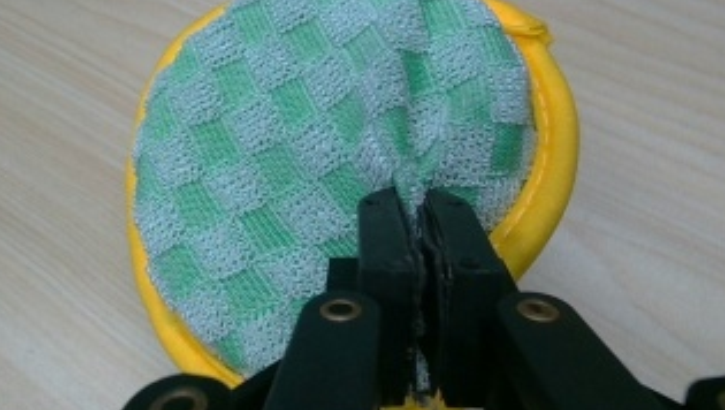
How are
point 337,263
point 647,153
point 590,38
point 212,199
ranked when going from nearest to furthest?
point 337,263, point 212,199, point 647,153, point 590,38

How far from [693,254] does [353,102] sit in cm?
13.9

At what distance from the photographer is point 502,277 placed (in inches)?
2.98

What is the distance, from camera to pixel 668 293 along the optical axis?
0.553 feet

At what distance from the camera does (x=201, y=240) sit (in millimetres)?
116

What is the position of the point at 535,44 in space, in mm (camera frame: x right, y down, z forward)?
(52, -48, 148)

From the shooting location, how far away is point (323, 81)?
0.115 meters

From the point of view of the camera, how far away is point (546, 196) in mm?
123

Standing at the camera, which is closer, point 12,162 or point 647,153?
point 647,153

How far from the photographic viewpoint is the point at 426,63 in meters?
0.115

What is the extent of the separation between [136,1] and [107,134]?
0.249 ft

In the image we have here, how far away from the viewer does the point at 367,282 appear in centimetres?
7.8

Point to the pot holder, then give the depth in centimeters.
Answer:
[339, 155], 11.0 centimeters

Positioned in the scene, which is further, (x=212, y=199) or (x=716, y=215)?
(x=716, y=215)

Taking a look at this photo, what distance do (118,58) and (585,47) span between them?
21.0 cm

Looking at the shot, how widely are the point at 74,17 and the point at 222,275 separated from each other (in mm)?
207

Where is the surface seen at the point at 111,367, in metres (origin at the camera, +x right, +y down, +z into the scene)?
(-0.091, 0.059, 0.180)

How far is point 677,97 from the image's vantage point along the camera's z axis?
195mm
